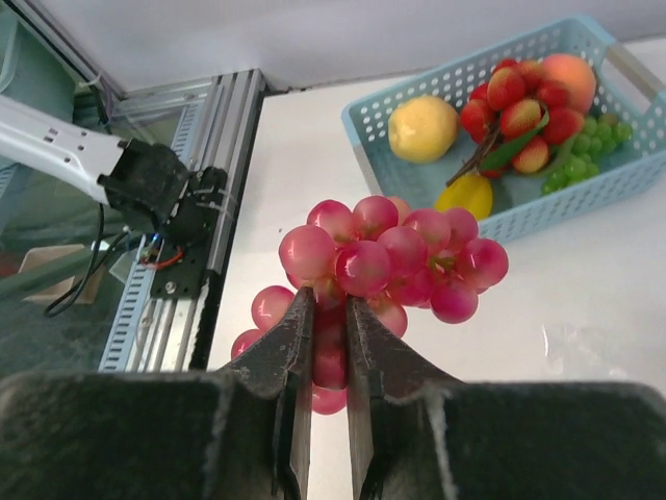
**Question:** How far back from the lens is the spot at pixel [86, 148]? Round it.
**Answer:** ~0.42 m

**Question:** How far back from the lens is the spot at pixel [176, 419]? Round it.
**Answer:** ~0.03 m

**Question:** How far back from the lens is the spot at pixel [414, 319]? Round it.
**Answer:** ~0.43 m

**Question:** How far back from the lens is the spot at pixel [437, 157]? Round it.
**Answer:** ~0.48 m

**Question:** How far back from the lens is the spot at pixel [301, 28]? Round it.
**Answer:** ~0.61 m

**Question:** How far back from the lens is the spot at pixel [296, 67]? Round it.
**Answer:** ~0.68 m

